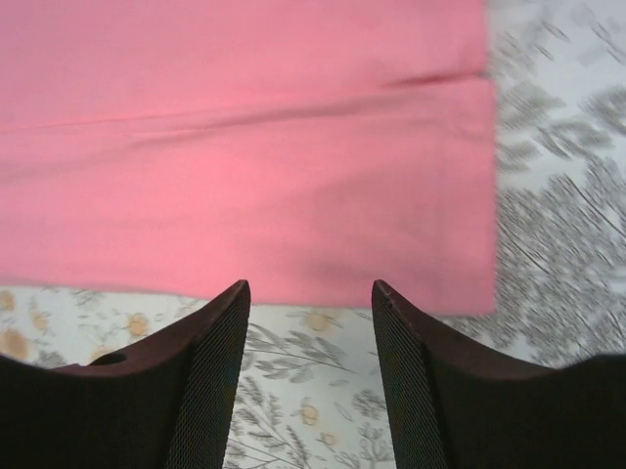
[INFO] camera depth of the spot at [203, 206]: 0.229 m.
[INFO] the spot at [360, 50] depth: 0.182 m.
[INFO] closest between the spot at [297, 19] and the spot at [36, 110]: The spot at [297, 19].
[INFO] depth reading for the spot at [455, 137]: 0.175 m.
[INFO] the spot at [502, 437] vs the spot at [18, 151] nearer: The spot at [502, 437].
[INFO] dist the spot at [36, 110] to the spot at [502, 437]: 0.322 m.
